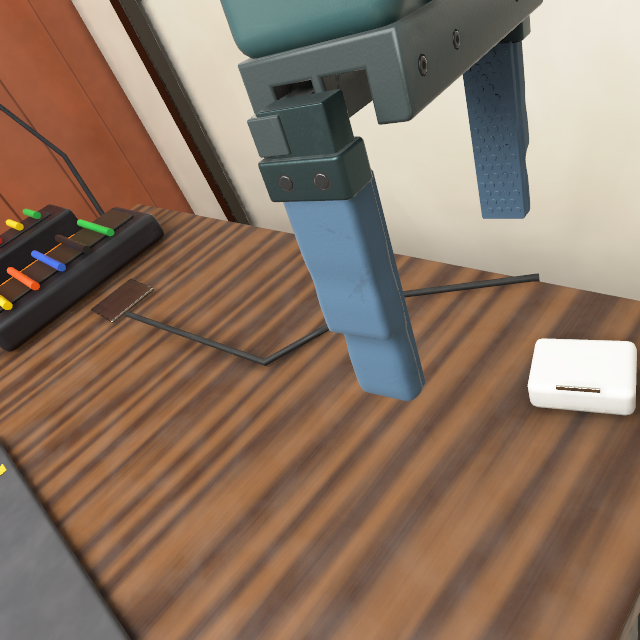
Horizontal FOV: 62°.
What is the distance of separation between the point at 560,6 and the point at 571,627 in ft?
2.76

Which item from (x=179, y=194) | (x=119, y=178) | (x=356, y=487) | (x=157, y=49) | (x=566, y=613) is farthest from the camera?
(x=179, y=194)

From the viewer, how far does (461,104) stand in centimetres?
103.5

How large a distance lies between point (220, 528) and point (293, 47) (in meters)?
0.52

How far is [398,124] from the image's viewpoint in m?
1.18

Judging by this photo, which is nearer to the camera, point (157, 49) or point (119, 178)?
point (157, 49)

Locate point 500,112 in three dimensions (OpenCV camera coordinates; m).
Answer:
(0.074, -0.085, 0.217)

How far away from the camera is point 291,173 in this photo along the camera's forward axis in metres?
0.13

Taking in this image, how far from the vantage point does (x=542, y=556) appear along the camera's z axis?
0.42 metres

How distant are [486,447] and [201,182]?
174.9 centimetres

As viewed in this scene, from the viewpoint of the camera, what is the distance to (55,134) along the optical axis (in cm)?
181.5

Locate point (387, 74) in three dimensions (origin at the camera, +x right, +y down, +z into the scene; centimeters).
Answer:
(1.5, -5.4, 11.6)

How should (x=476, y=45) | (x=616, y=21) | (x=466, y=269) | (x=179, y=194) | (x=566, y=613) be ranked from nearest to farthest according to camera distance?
(x=476, y=45)
(x=566, y=613)
(x=466, y=269)
(x=616, y=21)
(x=179, y=194)

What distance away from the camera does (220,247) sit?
3.415 feet

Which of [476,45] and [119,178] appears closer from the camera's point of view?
[476,45]

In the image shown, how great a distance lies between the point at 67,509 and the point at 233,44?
1.19 m

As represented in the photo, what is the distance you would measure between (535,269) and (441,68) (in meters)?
1.16

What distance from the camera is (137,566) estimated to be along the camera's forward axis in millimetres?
549

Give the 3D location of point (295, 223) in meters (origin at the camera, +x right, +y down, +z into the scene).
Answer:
(-0.006, -0.025, 0.139)

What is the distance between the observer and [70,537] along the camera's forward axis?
61.2 centimetres

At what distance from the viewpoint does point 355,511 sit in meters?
0.51

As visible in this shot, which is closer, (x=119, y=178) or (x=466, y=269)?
(x=466, y=269)
